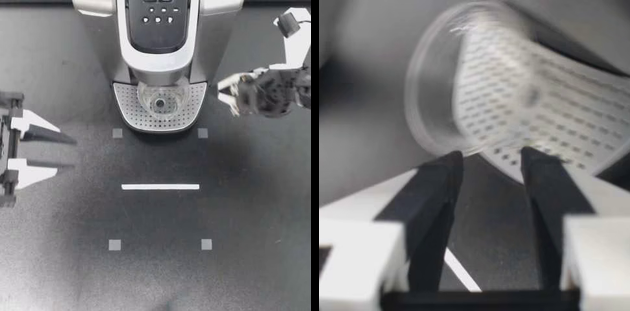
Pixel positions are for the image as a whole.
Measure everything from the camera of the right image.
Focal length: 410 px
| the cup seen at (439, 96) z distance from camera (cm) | 39.8 |
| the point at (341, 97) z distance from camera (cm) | 52.0 |
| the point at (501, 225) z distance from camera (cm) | 32.6 |
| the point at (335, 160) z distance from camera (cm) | 49.8 |
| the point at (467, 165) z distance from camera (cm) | 36.1 |
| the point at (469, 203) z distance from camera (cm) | 35.1 |
